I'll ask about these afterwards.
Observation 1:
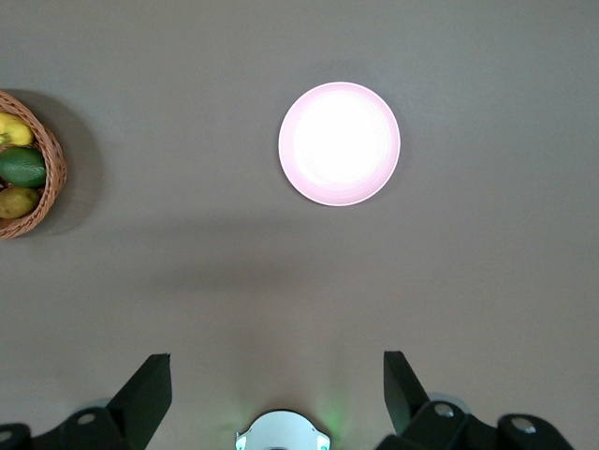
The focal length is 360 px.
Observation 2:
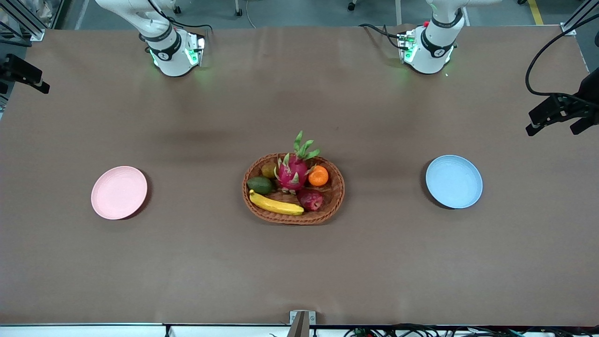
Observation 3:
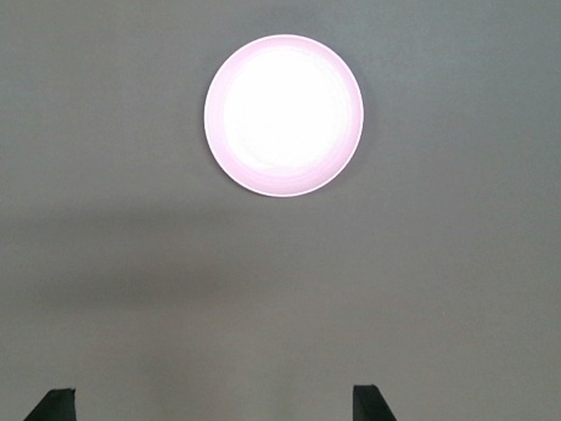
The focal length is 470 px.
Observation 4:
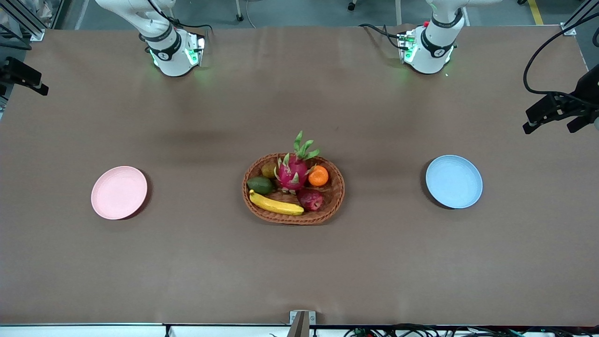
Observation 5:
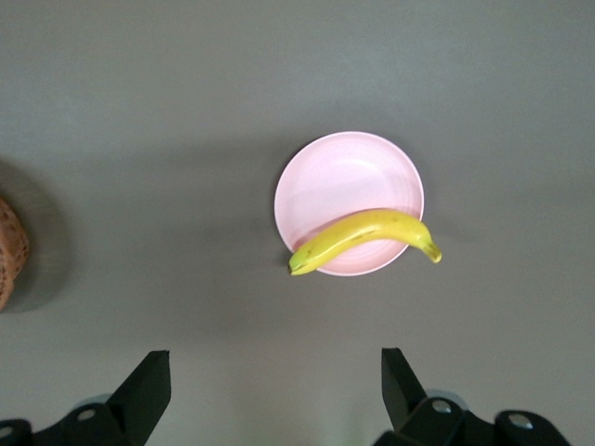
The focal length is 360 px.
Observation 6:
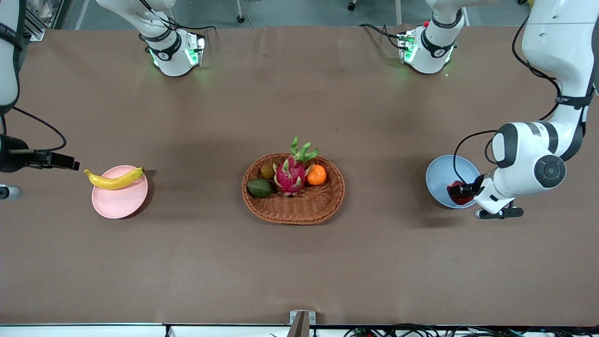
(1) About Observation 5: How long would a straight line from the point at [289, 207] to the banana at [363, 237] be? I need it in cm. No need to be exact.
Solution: approximately 11 centimetres
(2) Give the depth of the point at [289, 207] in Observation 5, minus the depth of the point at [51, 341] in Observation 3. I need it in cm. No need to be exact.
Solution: -15 centimetres
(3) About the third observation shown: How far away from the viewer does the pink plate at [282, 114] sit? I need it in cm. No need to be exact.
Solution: approximately 60 centimetres
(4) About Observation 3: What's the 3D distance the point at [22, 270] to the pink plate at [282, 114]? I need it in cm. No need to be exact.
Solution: approximately 41 centimetres
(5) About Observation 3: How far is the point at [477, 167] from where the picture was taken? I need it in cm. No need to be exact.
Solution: approximately 64 centimetres
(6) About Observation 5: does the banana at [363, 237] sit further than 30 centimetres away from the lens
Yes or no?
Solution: yes
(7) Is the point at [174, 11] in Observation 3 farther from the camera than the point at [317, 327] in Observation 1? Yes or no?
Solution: no
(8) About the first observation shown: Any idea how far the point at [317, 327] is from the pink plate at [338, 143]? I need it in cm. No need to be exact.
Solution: approximately 34 centimetres
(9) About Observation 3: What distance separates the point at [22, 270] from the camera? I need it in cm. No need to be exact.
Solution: approximately 62 centimetres
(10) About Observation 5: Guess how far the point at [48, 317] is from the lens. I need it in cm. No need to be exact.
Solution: approximately 57 centimetres
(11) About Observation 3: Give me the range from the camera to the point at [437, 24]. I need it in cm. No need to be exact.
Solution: approximately 60 centimetres
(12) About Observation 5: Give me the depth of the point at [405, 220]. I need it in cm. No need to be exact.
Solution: approximately 46 centimetres
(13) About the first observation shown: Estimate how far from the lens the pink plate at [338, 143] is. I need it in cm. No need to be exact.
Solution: approximately 60 centimetres
